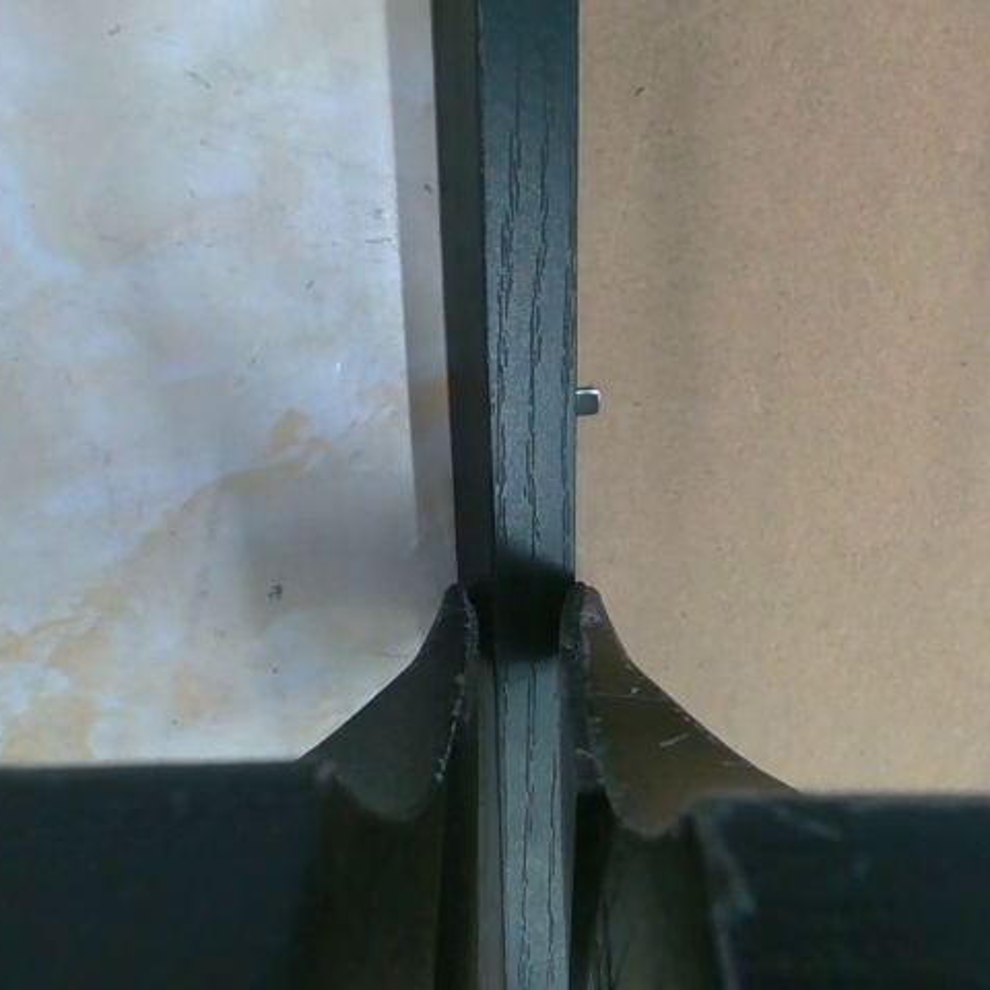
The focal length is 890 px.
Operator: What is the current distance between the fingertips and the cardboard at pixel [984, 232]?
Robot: 12.2 centimeters
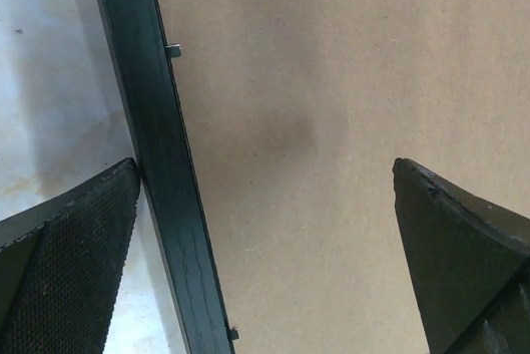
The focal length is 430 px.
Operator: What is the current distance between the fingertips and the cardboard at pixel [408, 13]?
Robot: 9.6 centimeters
